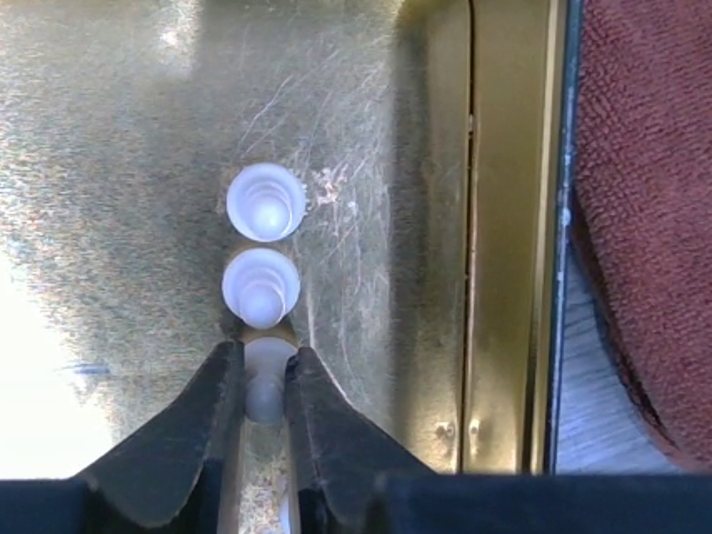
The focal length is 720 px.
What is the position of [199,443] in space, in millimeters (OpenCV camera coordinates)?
(-20, 22, 89)

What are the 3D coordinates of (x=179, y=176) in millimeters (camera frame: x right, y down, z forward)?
(-37, -19, 147)

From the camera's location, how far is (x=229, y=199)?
14.6 cm

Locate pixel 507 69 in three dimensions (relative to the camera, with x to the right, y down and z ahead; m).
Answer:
(0.027, -0.036, 0.135)

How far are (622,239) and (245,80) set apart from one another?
0.078 metres

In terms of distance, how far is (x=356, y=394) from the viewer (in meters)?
0.162

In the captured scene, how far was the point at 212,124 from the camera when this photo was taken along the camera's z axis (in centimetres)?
14.6

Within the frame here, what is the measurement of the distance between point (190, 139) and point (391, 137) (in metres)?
0.041

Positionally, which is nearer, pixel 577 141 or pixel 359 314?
pixel 577 141

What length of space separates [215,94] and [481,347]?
7.7cm

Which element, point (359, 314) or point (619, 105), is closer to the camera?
point (619, 105)

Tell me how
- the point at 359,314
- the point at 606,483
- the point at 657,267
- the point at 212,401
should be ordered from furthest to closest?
the point at 359,314
the point at 657,267
the point at 212,401
the point at 606,483

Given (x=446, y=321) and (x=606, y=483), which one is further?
(x=446, y=321)

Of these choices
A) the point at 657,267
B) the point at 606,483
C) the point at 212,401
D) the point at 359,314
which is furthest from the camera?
the point at 359,314

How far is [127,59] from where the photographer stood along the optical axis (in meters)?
0.141

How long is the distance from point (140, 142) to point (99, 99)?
1.2 cm

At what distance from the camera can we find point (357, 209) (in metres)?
0.154

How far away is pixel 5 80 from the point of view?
13.8cm

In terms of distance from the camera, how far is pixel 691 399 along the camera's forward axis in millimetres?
132

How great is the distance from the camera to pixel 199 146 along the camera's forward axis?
147mm

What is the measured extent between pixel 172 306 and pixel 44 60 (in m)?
0.056

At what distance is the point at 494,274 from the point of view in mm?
147
